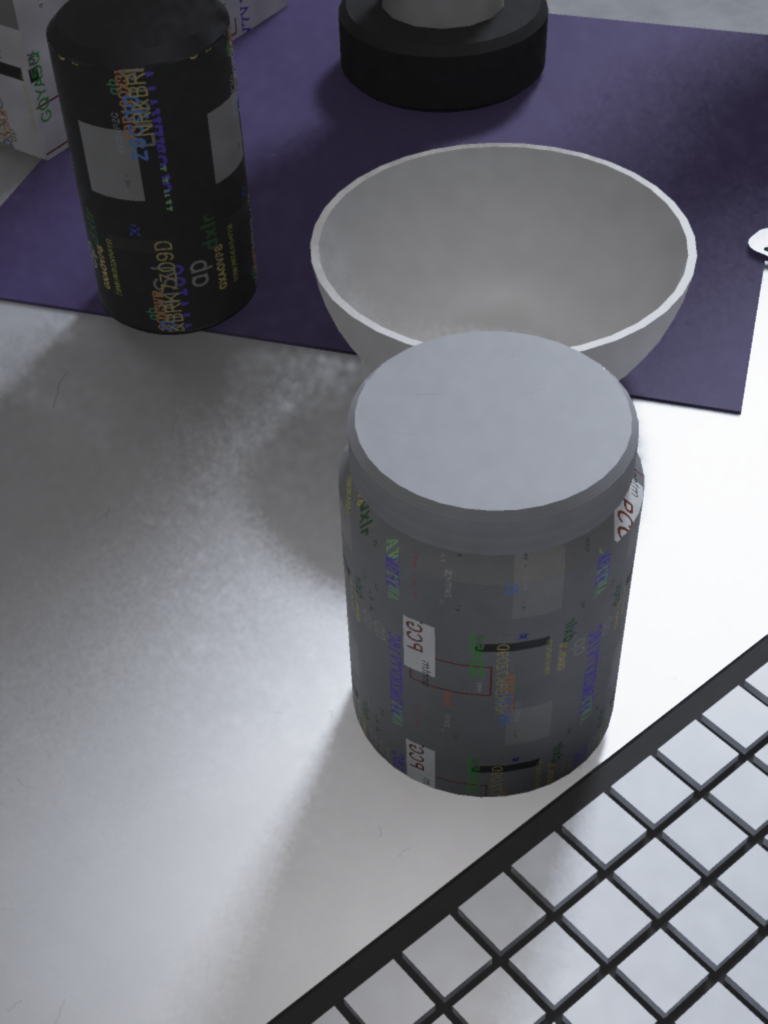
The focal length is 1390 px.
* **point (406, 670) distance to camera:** 36.9 centimeters
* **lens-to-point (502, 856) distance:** 37.5 centimeters
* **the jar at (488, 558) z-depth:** 33.6 centimeters
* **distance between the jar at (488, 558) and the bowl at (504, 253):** 26.3 centimeters
